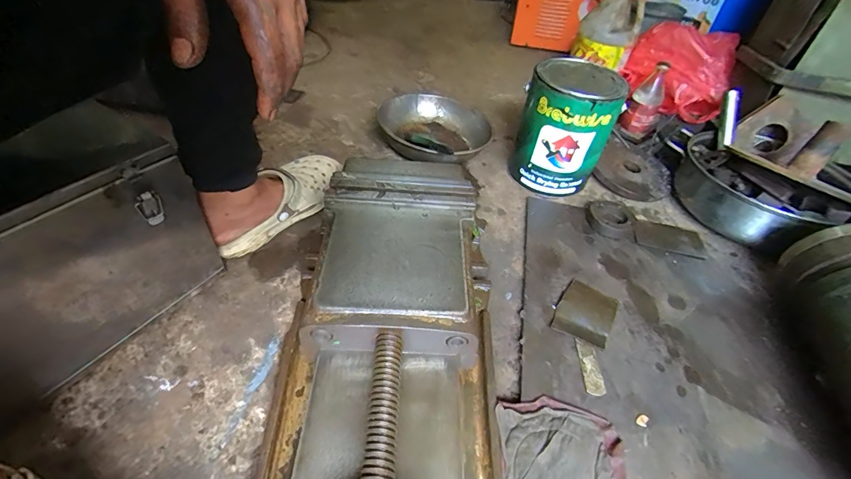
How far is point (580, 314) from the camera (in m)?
0.552
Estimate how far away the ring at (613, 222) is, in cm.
70.4
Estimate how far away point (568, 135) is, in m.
0.664
